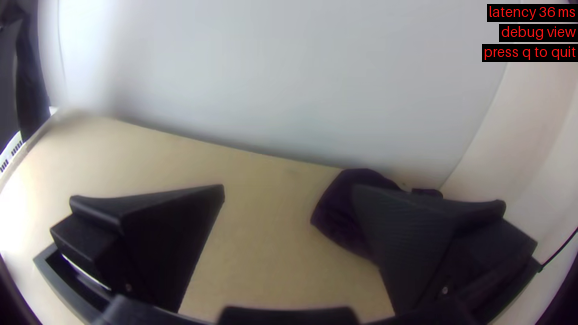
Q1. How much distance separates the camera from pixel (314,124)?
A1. 55.0 cm.

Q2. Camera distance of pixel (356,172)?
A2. 41.5 cm.

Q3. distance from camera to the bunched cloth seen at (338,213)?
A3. 32.6 cm.

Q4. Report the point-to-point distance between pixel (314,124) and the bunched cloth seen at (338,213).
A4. 27.7 cm.

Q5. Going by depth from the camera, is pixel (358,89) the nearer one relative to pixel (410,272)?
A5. No.

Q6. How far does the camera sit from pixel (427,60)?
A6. 40.3 cm.

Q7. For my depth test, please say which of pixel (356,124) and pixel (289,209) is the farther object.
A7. Pixel (356,124).

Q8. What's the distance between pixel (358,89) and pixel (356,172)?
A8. 20.3 cm.

